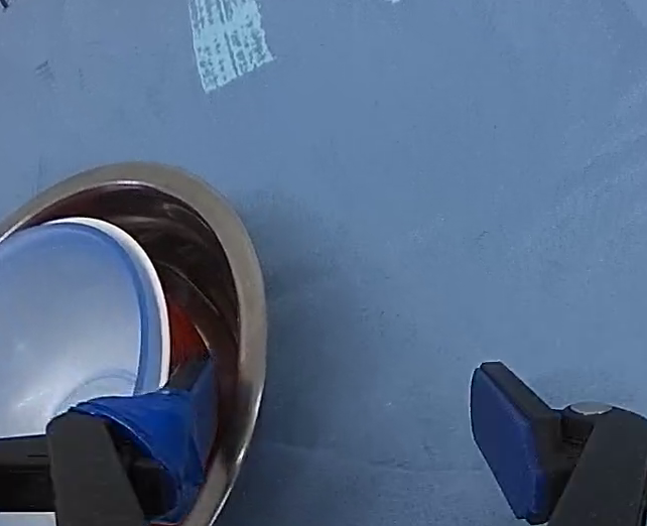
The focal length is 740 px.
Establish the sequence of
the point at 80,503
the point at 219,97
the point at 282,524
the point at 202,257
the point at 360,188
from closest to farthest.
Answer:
the point at 80,503 < the point at 202,257 < the point at 282,524 < the point at 360,188 < the point at 219,97

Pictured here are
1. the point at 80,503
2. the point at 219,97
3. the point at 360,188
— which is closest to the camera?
the point at 80,503

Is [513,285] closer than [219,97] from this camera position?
Yes

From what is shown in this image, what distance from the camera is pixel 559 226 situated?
201mm

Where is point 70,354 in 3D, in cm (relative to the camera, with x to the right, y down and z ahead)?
(-6.0, 2.2, 17.1)

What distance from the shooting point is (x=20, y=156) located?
35.4 centimetres

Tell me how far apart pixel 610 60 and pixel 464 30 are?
5.7cm

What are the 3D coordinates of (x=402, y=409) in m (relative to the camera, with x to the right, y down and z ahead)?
(0.021, 0.039, 0.196)

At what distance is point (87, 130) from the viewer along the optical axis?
334mm

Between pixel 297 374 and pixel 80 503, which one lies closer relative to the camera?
pixel 80 503

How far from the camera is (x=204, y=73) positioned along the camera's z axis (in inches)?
12.35

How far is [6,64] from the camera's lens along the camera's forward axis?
419mm

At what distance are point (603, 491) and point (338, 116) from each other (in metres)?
0.20

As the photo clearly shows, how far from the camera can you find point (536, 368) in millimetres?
185

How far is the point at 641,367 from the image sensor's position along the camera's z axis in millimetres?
172

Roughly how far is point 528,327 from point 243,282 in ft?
0.26

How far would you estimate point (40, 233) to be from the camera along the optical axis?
0.573 ft

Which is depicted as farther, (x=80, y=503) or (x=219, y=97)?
(x=219, y=97)

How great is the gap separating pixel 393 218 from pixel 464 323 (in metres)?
0.04

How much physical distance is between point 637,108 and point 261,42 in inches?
6.33

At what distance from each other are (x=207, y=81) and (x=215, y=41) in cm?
2.5

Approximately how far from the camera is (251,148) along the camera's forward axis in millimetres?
275

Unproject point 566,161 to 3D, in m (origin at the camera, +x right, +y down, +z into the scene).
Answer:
(0.071, -0.029, 0.210)
